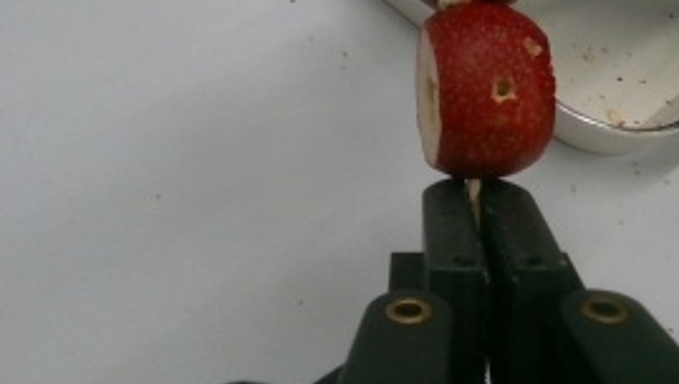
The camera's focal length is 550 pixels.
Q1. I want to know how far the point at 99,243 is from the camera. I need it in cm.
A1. 15.1 centimeters

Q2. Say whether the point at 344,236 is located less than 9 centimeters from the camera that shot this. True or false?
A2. False

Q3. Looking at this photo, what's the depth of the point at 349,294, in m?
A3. 0.140 meters

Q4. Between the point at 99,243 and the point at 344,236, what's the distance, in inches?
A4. 2.5 inches

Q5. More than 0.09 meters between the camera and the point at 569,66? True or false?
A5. True

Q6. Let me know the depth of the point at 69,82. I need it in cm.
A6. 18.4 centimeters

